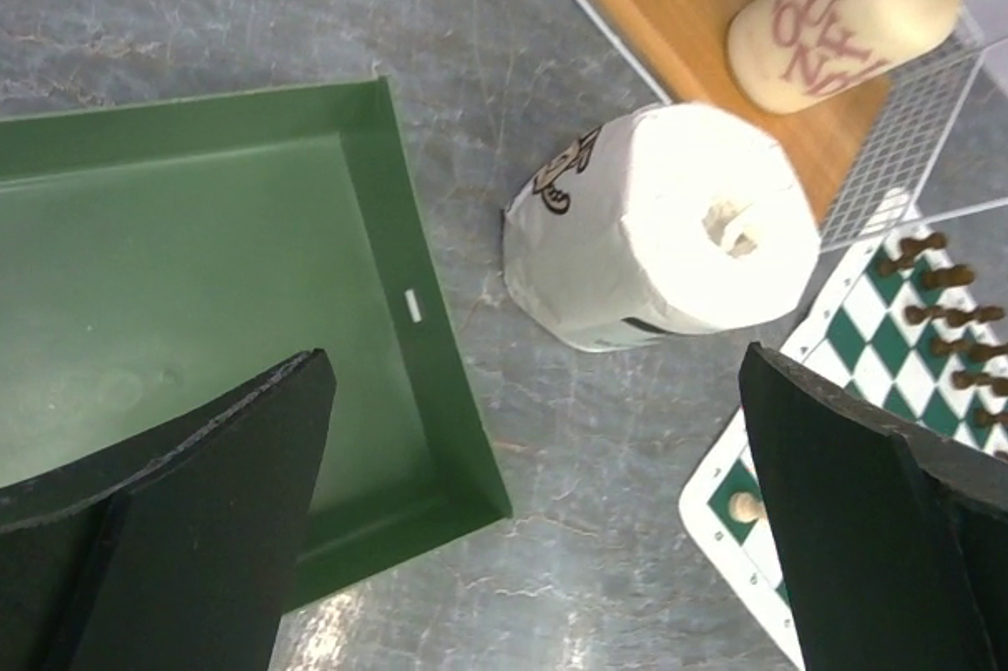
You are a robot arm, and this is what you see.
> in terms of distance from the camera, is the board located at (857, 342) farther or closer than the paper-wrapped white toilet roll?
Farther.
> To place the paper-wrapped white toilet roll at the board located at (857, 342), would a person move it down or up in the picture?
Down.
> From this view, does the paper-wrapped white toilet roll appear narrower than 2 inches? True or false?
False.
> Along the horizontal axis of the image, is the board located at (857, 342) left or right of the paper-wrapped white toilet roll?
Right.
